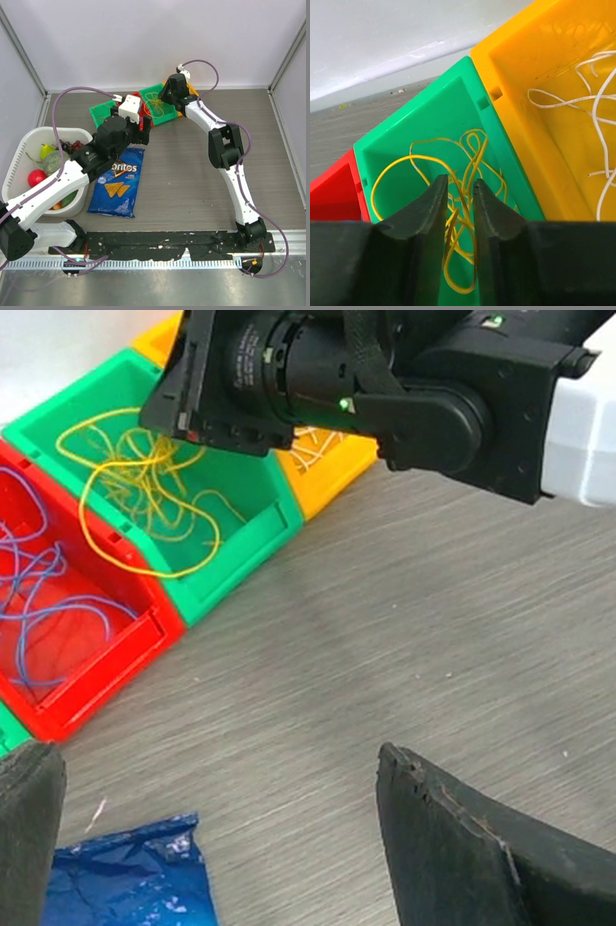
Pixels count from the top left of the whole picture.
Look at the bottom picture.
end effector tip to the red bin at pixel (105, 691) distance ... 28cm
